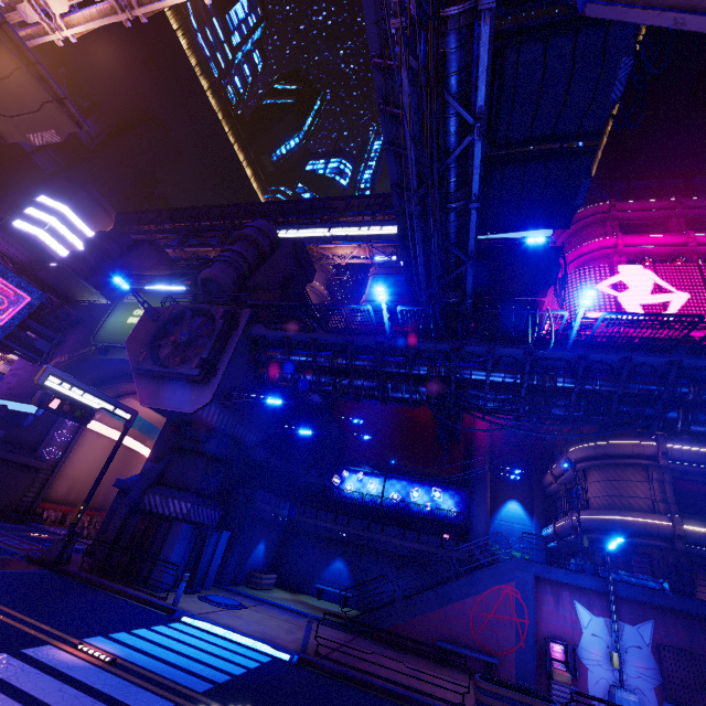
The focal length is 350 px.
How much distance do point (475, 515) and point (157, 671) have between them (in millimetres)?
25495

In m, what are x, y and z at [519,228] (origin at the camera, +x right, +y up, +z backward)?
(8.44, 6.31, -17.94)

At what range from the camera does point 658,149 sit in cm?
5594

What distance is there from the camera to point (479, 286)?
21812mm

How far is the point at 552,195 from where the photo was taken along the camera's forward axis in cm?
1609

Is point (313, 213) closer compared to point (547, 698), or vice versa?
point (547, 698)

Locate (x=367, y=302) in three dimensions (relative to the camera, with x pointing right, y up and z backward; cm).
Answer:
(191, 645, -4534)

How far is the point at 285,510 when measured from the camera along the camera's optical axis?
1017 inches

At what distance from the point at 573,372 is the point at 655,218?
29183mm

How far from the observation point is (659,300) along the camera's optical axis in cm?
2642

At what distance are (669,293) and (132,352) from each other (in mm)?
36919

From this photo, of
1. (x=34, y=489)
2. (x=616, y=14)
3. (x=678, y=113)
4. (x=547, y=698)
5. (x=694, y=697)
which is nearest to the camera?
(x=616, y=14)

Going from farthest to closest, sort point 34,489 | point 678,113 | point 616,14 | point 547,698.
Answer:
point 678,113, point 34,489, point 547,698, point 616,14

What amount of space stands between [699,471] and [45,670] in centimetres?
3104

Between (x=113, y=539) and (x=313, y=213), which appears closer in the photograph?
(x=113, y=539)

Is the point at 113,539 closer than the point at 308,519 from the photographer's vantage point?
Yes

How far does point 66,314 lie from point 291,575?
27.6 m

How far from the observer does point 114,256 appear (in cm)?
3366

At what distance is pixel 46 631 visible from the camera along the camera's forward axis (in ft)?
30.0

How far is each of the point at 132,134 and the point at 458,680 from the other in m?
95.8

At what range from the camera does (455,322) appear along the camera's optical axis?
1500 cm

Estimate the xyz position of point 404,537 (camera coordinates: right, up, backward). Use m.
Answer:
(3.49, -12.59, -24.05)

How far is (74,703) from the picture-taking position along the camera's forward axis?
650 centimetres
